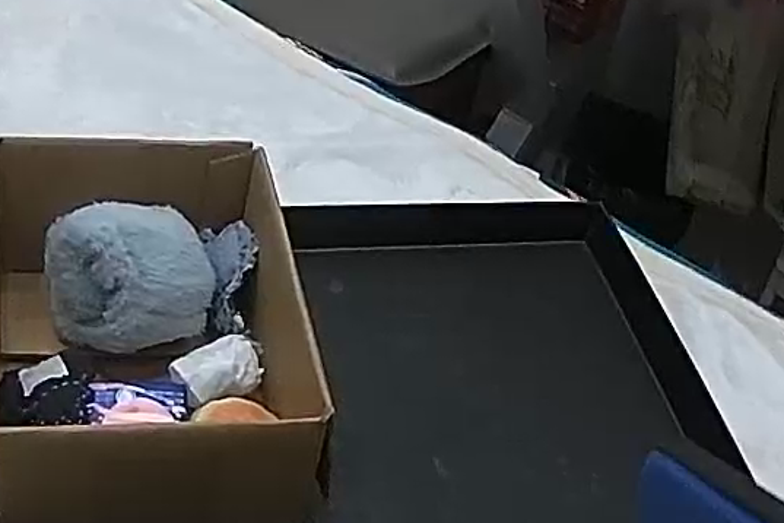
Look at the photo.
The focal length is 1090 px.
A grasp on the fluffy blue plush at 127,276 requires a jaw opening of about 90 millimetres.
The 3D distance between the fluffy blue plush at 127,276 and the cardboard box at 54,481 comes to 125 millimetres.
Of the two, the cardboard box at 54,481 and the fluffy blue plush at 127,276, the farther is the fluffy blue plush.
